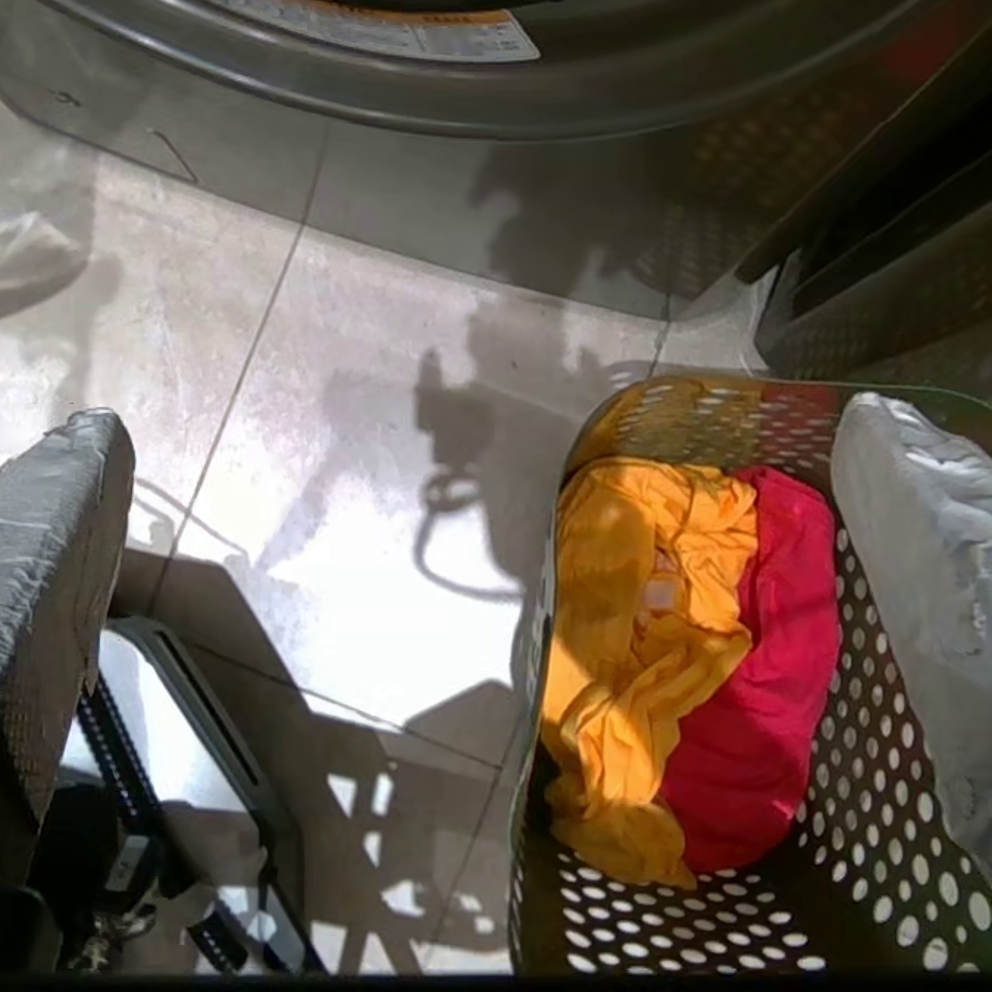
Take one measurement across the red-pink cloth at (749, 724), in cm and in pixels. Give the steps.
True size ≈ 30.2 cm
Edge pixels: (712, 871), (810, 486)
Size in the image = √((810 − 712)² + (871 − 486)²) = 397 px
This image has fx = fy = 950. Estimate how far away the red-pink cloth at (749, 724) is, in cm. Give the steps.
Distance = focal length × true size ÷ size in the image = 950 × 30.2 ÷ 397 = 72.3 cm
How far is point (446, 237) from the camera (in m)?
0.74
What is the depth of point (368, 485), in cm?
82.5
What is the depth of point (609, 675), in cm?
71.8
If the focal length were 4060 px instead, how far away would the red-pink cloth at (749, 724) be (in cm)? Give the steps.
Distance = focal length × true size ÷ size in the image = 4060 × 30.2 ÷ 397 = 308.8 cm
